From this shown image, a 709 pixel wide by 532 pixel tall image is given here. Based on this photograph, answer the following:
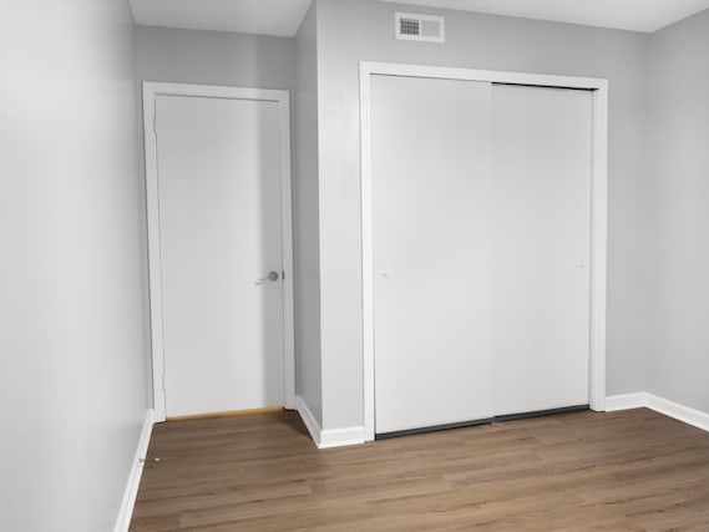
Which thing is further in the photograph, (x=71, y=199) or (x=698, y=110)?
(x=698, y=110)

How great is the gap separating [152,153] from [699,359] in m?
3.82

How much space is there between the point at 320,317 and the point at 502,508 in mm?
1411

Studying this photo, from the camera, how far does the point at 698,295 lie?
3.52 m

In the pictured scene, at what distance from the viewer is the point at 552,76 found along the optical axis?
364cm

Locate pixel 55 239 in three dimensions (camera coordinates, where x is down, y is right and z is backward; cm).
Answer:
(-6, -74, -138)

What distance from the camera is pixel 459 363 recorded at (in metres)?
3.54

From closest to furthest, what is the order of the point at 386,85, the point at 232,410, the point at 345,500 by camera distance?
the point at 345,500 < the point at 386,85 < the point at 232,410

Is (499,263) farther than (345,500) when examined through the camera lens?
Yes

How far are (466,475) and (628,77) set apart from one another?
2.92 metres

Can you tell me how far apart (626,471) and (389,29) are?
2.83m

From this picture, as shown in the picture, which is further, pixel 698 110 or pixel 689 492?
pixel 698 110

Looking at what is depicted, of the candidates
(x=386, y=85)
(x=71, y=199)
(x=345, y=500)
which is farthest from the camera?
(x=386, y=85)

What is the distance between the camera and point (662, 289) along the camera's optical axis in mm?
3808

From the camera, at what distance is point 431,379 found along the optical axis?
11.4ft

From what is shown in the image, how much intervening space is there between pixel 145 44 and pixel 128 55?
443mm

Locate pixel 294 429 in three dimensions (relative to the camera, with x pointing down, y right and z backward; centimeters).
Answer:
(107, -39, -362)

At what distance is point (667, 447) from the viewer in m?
3.20

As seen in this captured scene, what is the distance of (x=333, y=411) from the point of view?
10.9ft

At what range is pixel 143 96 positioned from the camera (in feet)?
12.0

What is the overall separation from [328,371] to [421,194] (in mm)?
1223

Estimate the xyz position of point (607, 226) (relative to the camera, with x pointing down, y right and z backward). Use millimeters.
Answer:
(-279, 1771, -3826)

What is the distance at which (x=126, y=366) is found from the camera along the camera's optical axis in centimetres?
264
